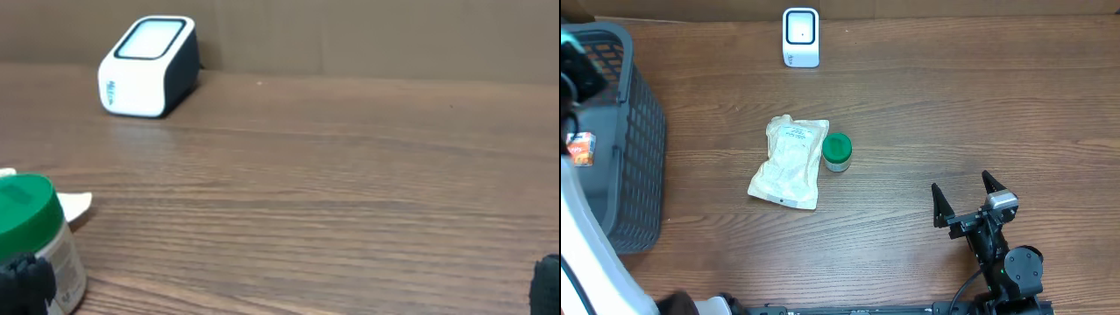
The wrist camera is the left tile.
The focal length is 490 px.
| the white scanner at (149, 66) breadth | 121 millimeters |
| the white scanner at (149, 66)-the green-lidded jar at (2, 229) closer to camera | The green-lidded jar |
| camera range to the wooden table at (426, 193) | 412 millimeters |
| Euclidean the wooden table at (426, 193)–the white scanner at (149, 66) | 335 millimeters |
